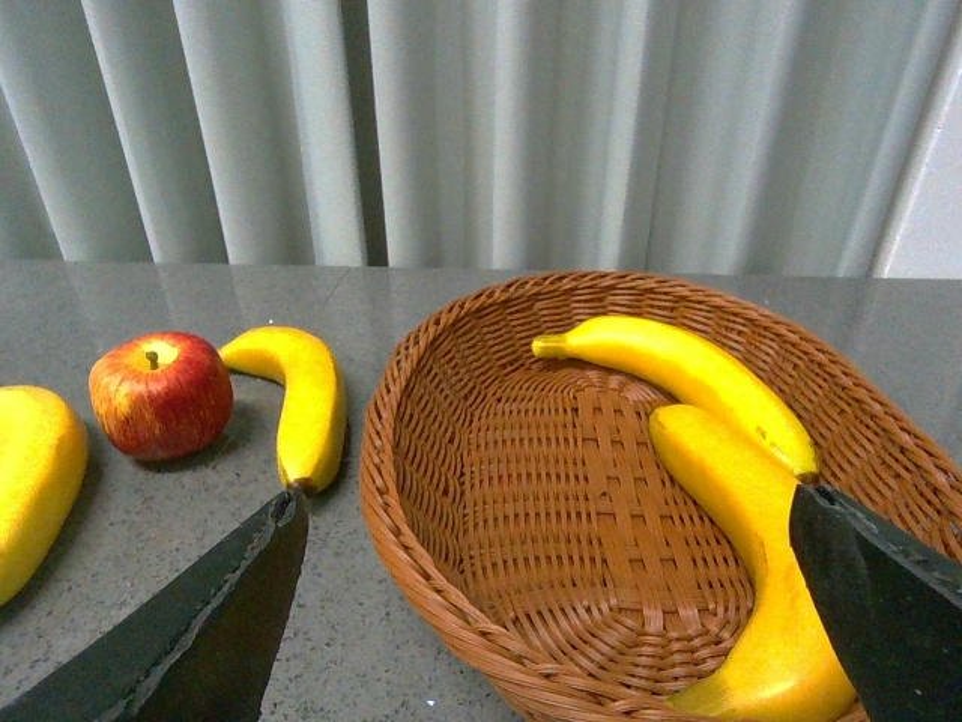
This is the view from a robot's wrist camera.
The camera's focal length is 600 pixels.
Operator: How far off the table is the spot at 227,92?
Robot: 6.6 in
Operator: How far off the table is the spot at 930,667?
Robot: 6.3 in
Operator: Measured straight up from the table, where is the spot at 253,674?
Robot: 5.9 in
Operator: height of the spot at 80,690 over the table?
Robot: 6.7 in
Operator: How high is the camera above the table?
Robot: 8.9 in
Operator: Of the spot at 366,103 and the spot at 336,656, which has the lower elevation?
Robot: the spot at 336,656
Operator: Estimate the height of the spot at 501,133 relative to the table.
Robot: 5.2 in
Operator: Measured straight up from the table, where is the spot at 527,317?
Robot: 1.8 in
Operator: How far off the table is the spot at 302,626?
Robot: 0.0 in
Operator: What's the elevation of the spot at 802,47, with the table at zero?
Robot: 8.3 in
